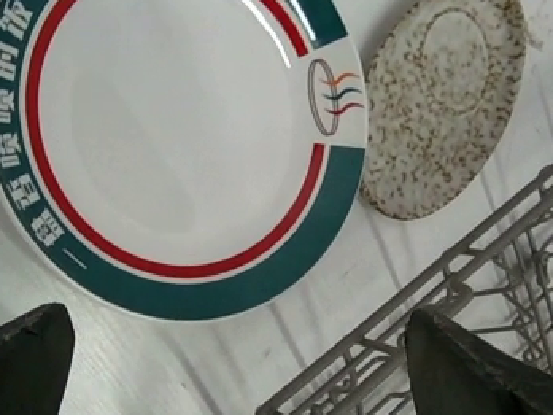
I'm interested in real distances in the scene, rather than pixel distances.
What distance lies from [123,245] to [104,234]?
11 mm

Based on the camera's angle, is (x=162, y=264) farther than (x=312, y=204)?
No

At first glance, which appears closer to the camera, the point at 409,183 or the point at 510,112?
the point at 409,183

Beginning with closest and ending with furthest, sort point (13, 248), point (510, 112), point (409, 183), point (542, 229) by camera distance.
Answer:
point (13, 248) → point (409, 183) → point (510, 112) → point (542, 229)

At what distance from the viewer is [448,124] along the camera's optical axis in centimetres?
40.9

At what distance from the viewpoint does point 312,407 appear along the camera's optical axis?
0.350m

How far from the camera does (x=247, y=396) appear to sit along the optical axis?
0.339 m

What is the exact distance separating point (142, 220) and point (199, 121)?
0.057 m

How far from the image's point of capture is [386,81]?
0.380m

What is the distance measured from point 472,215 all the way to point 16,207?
11.90 inches

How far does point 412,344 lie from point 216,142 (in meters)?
0.200

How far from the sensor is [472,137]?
1.386 ft

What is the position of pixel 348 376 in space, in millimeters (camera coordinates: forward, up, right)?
(369, -101, 43)

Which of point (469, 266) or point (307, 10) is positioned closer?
point (469, 266)

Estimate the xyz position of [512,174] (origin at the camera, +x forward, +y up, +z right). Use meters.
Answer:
(0.454, 0.023, 0.169)

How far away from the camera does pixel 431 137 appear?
1.317ft

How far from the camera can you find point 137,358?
0.998 ft

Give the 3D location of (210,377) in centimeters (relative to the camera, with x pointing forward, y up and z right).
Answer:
(32.6, -9.1, -3.5)

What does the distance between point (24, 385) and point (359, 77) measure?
0.267 m

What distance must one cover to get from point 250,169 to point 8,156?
123 millimetres

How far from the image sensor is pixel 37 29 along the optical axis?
0.264m

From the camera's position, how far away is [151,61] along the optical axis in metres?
0.303

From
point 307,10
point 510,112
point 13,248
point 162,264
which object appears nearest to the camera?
point 13,248
